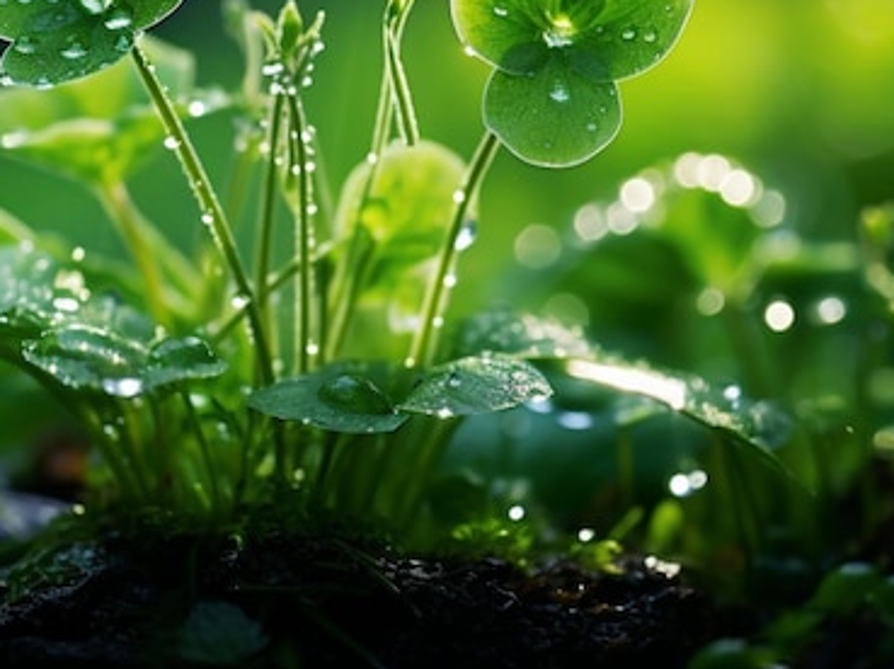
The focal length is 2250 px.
Depth of the clover leaf at (563, 23) from the viewer?
0.154 meters.
I'm wondering how far the plant stem at (209, 209) is from the clover leaf at (563, 23).
0.028 meters.
How far away does the plant stem at (209, 209) sit from the point where this was shot?
0.156 meters.
What's the camera depth reading for point (78, 364)?
0.143 meters.
